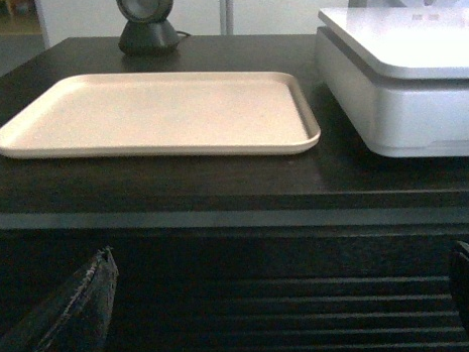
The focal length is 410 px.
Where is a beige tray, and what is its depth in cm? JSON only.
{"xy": [158, 114], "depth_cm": 44.8}
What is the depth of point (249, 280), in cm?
33.8
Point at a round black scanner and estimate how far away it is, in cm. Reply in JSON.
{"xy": [144, 10], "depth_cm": 65.9}
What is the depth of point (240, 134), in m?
0.396
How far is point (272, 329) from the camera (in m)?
0.367
